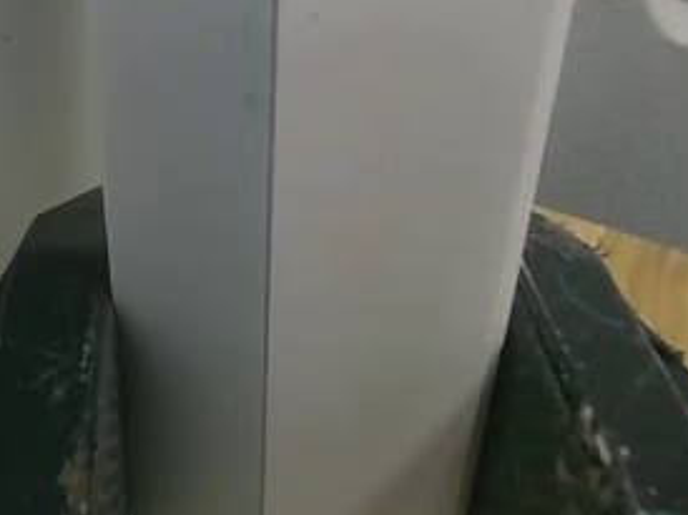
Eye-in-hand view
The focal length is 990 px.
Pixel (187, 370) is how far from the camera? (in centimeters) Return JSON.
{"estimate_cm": 7.1}
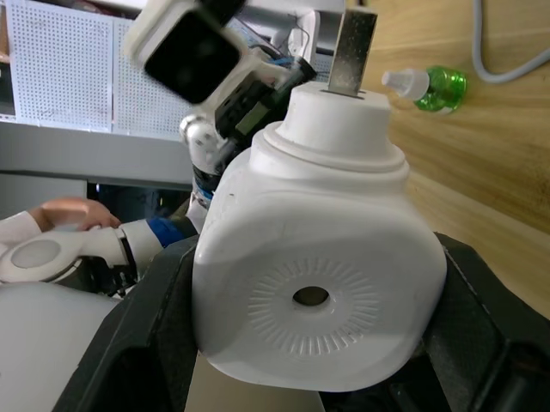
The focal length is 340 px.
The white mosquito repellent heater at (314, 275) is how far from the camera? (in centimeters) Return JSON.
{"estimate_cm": 7.4}
